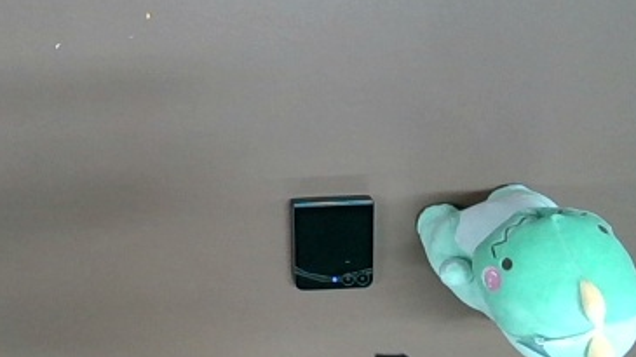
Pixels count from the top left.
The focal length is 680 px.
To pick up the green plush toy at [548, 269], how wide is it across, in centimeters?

About 10 centimeters.

